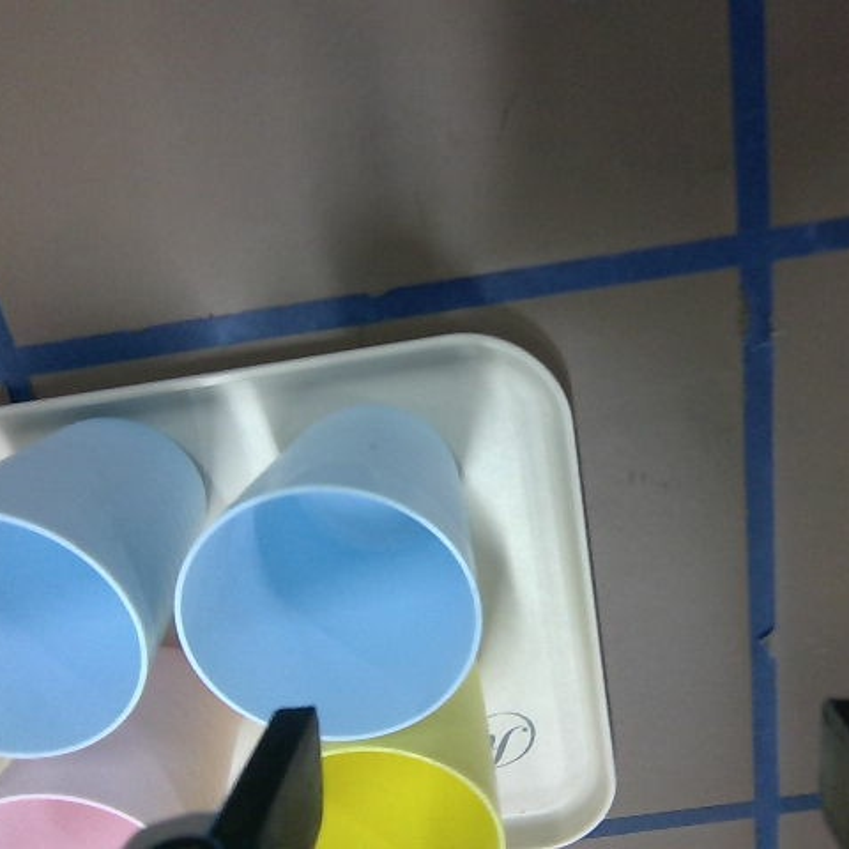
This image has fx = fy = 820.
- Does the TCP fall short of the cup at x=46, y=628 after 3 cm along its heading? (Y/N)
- Y.
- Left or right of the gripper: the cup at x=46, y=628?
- Left.
